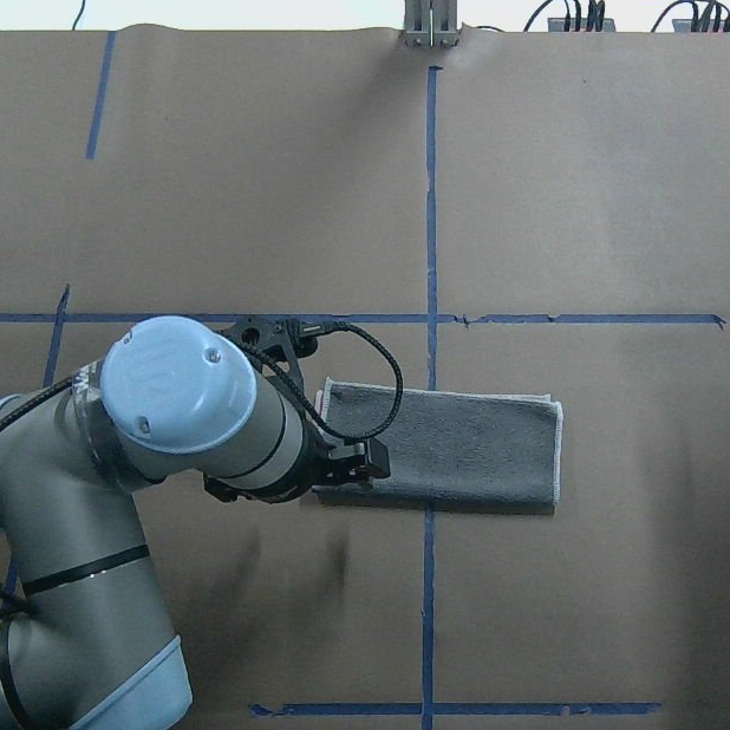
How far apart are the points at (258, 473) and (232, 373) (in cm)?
11.4
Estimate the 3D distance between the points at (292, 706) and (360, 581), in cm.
12.8
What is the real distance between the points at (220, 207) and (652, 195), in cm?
49.7
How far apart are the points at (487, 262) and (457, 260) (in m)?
0.033
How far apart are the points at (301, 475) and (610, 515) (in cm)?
34.2
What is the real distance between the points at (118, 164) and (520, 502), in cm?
61.1
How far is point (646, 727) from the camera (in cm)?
75.4
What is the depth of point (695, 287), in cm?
91.6
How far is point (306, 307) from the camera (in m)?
0.899
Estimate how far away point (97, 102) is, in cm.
99.3
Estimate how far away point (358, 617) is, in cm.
78.5
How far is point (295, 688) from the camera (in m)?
0.762
